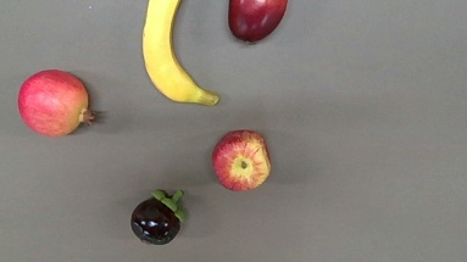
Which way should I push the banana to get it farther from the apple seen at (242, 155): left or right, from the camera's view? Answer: Left
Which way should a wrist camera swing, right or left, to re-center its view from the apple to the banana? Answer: Left
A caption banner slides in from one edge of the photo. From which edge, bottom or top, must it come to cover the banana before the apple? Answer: Top
